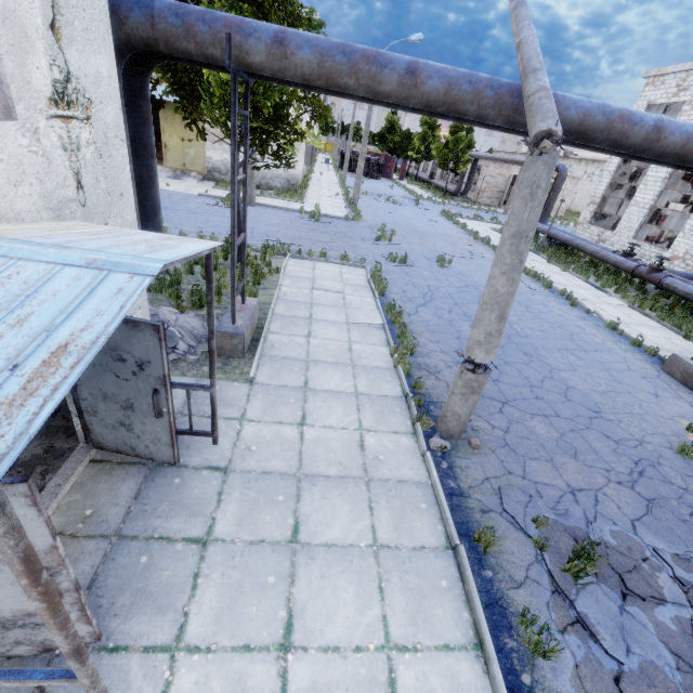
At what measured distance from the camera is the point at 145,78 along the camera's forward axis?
18.8ft

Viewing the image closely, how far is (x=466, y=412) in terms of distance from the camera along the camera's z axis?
19.2ft

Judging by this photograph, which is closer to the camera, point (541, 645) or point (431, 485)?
point (541, 645)

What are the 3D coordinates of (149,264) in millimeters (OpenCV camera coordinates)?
(-1308, -544, 2307)

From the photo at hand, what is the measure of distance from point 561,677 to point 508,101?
7.21 meters

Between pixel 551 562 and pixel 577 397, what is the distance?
4.84m

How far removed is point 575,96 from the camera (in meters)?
5.33

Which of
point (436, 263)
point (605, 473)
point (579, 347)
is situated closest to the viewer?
point (605, 473)

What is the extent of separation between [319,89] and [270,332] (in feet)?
16.0

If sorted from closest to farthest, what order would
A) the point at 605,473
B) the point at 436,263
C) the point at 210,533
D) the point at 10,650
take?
1. the point at 10,650
2. the point at 210,533
3. the point at 605,473
4. the point at 436,263

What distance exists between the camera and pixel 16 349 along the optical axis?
1.61 metres

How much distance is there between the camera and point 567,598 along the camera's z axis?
412 centimetres

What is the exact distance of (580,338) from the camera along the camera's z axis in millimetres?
11289

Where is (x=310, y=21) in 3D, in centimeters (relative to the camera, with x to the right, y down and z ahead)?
(-88, -792, 844)

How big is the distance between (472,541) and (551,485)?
2.02m

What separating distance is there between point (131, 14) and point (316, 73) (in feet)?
7.96

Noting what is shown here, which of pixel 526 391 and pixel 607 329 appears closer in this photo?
pixel 526 391

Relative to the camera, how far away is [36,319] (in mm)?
1768

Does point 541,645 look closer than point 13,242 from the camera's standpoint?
No

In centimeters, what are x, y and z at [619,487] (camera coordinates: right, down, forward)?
(463, 239, 586)

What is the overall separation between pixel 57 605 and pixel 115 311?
4.95 ft

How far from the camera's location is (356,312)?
998cm

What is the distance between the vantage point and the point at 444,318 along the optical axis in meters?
10.8
